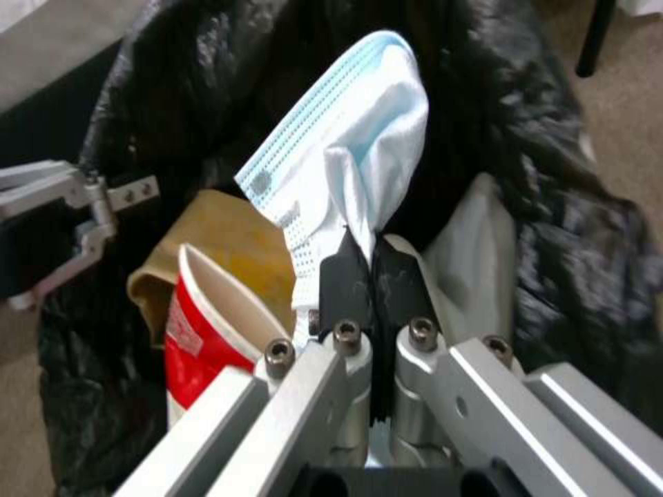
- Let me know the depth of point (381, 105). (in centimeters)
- Maybe 13.5 cm.
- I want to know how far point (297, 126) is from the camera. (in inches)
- The depth is 5.7 in.
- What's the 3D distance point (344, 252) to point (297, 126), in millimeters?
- Around 47 mm.
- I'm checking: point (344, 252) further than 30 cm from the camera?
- Nope.
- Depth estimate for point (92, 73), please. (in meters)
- Roughly 0.339 m.
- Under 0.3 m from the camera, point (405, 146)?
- Yep.
